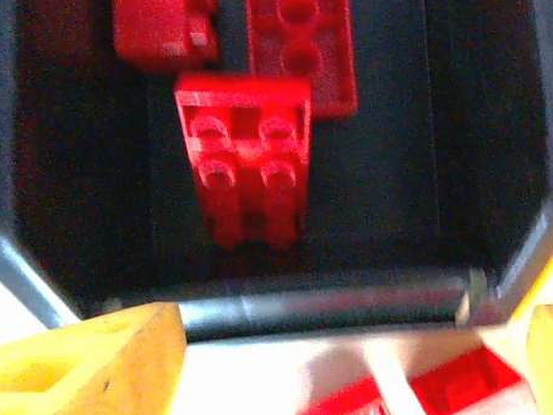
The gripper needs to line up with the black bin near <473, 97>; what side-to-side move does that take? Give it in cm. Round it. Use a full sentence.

In the left-right direction, the black bin near <473, 97> is displaced from the claw by 3 cm right.

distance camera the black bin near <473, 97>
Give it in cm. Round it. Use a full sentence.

In camera coordinates, the black bin near <473, 97> has a depth of 13 cm.

